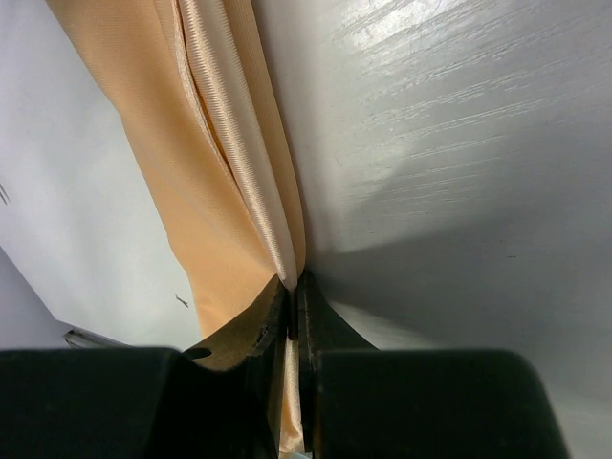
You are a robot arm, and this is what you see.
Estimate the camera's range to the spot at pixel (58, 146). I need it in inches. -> 9.3
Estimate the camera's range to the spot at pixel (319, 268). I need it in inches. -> 5.6
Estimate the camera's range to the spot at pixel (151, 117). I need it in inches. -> 5.6
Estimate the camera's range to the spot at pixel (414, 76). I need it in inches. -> 3.4
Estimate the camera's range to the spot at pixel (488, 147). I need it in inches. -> 3.3
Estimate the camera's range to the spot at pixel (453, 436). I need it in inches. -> 1.2
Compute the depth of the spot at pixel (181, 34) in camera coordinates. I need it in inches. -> 4.2
